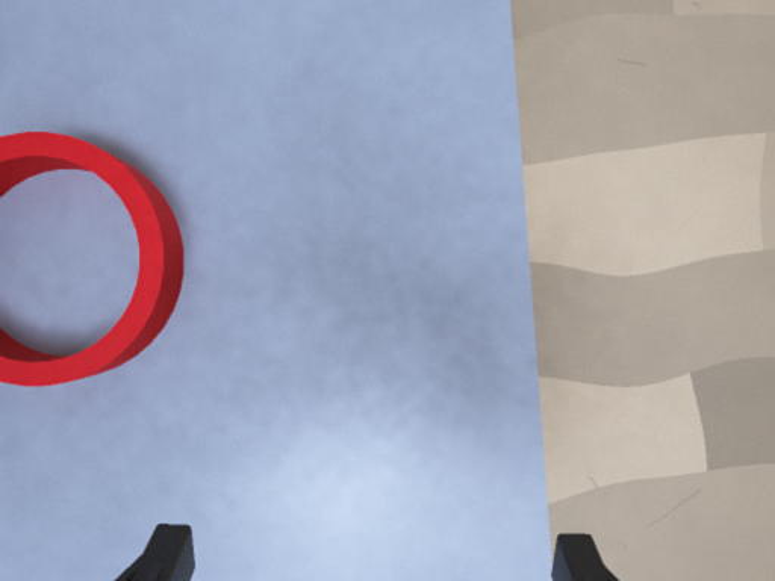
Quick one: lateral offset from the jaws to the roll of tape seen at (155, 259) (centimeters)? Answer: left: 8.3 cm
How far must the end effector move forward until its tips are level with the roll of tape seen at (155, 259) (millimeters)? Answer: ~124 mm
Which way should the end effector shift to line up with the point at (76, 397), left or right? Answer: left
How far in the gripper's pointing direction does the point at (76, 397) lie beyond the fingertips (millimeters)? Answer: ~126 mm
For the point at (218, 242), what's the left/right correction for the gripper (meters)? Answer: left: 0.066 m
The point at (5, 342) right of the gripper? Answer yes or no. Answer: no
